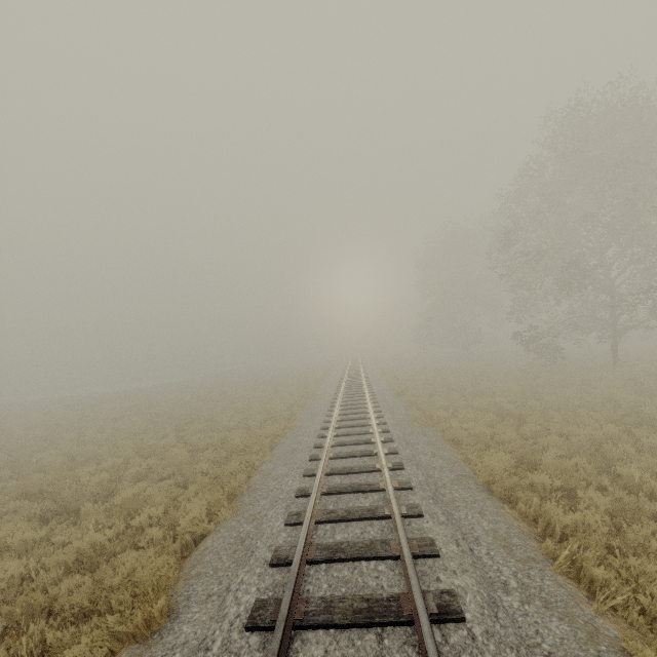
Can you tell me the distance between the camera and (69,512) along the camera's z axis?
8609mm

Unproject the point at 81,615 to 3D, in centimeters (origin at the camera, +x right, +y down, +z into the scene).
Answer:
(-382, 444, 509)

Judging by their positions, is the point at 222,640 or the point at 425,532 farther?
the point at 425,532

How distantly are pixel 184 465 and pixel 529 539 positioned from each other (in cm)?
909

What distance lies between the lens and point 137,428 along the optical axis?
1720 cm

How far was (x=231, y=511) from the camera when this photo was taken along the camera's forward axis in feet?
22.8

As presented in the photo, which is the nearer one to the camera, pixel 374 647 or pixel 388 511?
pixel 374 647

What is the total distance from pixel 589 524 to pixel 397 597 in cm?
387

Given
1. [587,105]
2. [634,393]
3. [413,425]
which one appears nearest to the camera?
[413,425]

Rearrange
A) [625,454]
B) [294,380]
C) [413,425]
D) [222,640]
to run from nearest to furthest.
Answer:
1. [222,640]
2. [625,454]
3. [413,425]
4. [294,380]

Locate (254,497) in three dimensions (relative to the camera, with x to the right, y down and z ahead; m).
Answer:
(-1.73, 3.92, 7.63)

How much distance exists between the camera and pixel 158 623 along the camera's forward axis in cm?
420

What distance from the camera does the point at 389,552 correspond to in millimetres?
4836

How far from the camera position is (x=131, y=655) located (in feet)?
12.7

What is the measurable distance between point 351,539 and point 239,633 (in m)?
2.11

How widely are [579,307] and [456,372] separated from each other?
37.2 ft

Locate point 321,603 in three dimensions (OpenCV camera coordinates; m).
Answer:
(-0.08, 3.37, 4.03)

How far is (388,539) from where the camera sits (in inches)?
203

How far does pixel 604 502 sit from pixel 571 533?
3.47 ft

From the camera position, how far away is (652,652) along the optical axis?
129 inches

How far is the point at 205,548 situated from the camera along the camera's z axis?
5883 mm

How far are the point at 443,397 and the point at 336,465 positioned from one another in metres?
11.4
